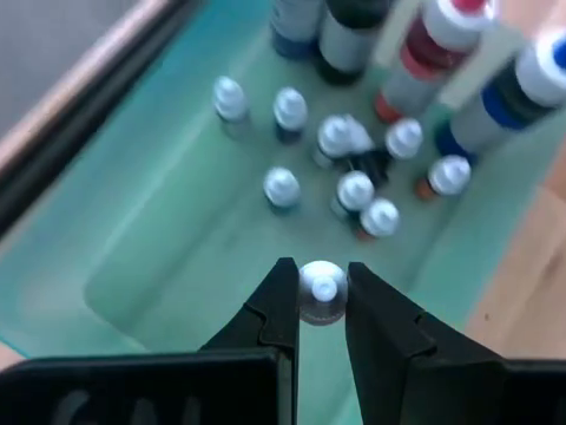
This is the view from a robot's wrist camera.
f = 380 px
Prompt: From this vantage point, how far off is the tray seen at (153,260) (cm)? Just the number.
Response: 23.1

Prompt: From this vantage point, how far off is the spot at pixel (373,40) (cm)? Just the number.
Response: 21.2

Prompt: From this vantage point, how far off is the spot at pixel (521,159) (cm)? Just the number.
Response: 25.0

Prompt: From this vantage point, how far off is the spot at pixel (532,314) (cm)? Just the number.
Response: 22.8

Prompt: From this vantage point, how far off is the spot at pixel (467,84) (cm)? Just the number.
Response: 26.1

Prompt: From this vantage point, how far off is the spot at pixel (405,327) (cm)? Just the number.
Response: 6.7

